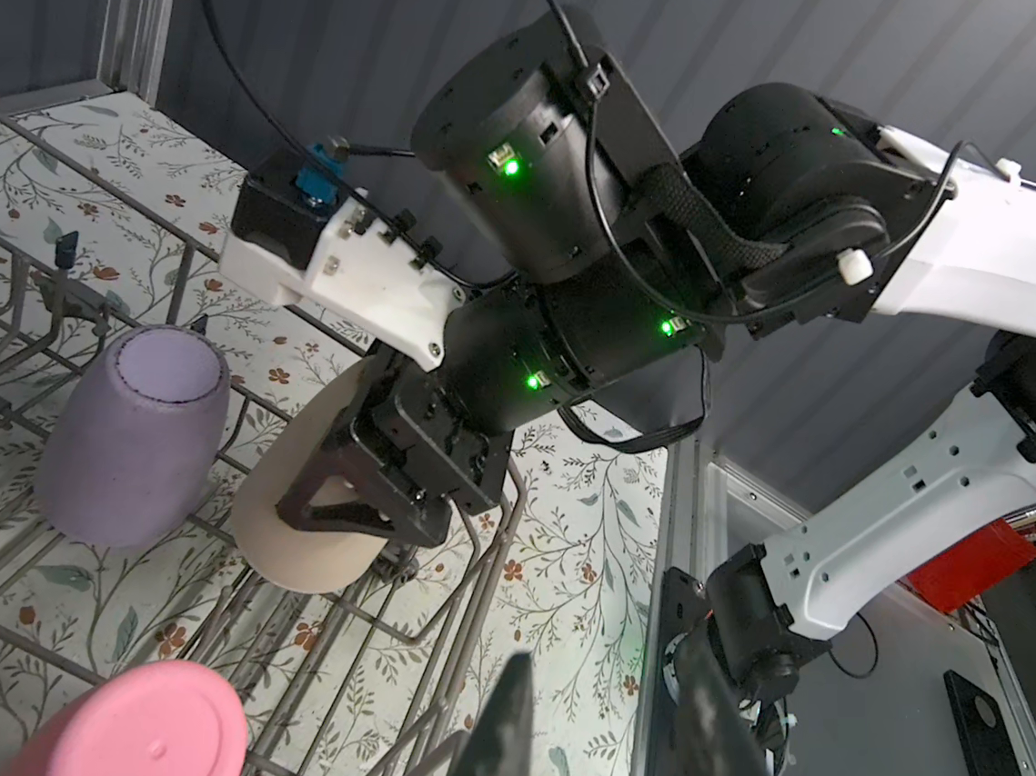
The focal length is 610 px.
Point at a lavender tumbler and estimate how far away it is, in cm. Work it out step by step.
Pixel: (128, 456)
Opposite edges: (94, 544), (178, 327)
Size in pixels = √((178 − 94)² + (544 − 327)²) = 233 px
True size ≈ 11.9 cm
Depth = focal length × true size / size in pixels = 610 × 11.9 / 233 = 31.2 cm
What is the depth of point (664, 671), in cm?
51.8
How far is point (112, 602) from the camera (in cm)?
35.1
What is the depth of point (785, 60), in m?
0.574
